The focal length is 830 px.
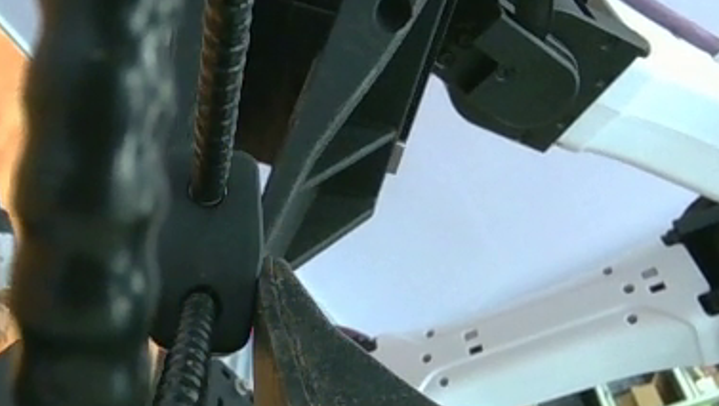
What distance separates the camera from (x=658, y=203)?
85.2cm

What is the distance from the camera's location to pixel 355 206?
0.23 m

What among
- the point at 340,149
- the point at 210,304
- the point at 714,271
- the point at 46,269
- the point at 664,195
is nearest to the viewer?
the point at 46,269

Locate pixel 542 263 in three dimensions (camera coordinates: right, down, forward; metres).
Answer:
(0.179, 0.061, 0.886)

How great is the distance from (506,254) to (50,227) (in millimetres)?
849

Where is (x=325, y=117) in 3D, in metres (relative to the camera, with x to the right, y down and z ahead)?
(-0.008, -0.019, 0.180)

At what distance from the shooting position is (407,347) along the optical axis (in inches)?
21.13

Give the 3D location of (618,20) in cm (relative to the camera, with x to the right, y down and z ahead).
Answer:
(10.0, -7.3, 34.7)

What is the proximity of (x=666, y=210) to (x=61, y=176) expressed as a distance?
0.87 meters

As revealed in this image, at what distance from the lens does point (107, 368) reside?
48 mm

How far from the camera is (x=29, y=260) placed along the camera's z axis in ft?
0.15

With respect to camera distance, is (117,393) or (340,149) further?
(340,149)

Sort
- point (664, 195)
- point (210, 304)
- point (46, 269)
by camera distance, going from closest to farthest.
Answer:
point (46, 269)
point (210, 304)
point (664, 195)

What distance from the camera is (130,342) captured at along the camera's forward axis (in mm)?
49

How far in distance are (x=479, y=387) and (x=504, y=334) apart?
0.04 metres

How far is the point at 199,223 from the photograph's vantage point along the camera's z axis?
131mm

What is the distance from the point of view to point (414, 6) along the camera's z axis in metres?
0.18

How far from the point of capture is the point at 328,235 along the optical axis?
21.8 centimetres

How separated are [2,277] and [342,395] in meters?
0.43

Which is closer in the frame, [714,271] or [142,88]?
[142,88]

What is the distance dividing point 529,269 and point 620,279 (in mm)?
382

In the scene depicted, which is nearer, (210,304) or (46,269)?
(46,269)

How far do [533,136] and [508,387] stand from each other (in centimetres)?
21.9
